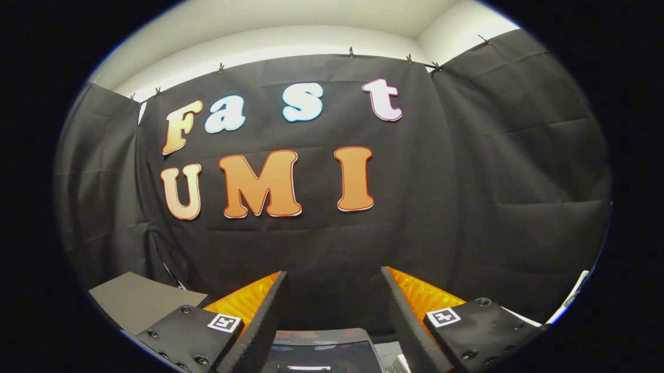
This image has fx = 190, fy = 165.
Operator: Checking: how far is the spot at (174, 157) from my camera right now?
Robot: 32.1 inches.
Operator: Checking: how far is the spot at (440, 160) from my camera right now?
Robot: 34.5 inches.
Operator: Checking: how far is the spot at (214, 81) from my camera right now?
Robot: 34.4 inches.
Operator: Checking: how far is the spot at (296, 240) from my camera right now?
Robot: 31.9 inches.
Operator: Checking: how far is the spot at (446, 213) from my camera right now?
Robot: 33.5 inches.
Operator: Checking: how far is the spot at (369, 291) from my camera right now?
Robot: 32.1 inches.
